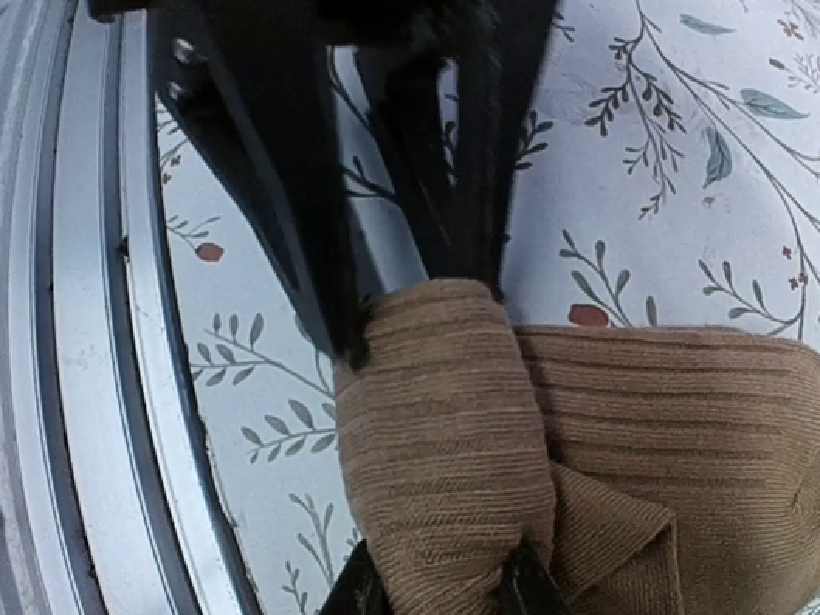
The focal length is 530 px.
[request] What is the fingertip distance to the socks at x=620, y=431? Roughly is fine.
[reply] 5 cm
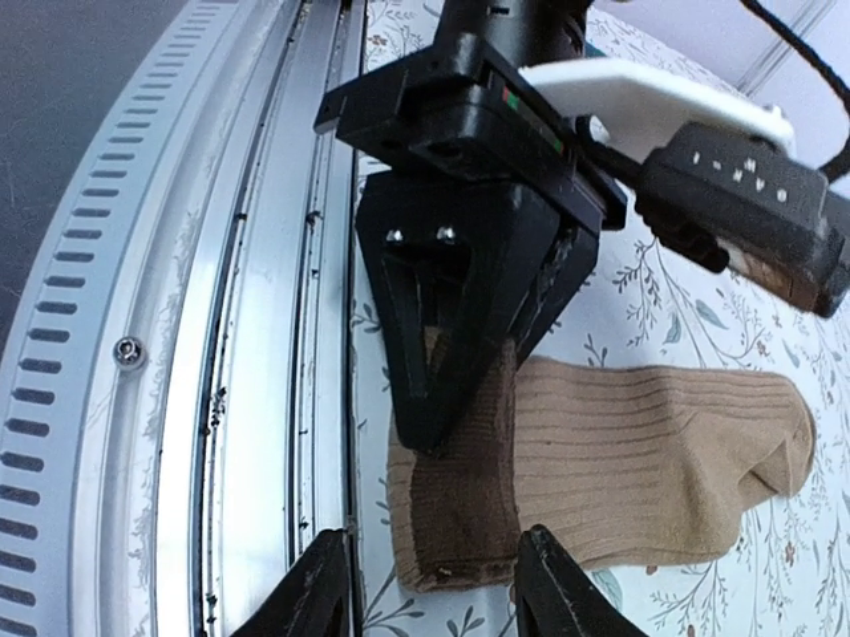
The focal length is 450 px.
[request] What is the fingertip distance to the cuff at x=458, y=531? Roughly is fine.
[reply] 2 cm
